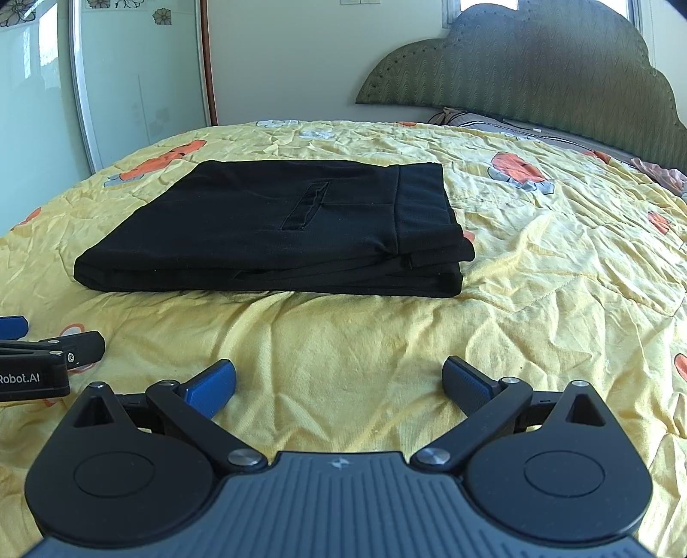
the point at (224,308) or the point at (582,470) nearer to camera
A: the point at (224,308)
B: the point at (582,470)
B
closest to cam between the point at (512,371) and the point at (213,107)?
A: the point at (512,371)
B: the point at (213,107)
A
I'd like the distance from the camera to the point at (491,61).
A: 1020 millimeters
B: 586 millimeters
A
